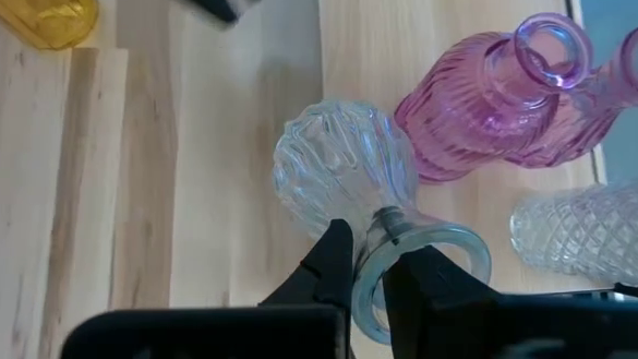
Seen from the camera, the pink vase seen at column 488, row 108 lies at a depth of 6 in.
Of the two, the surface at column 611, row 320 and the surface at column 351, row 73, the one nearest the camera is the surface at column 611, row 320.
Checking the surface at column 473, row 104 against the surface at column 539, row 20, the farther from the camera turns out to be the surface at column 473, row 104.
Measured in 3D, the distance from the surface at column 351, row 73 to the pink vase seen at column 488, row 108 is 5 in.
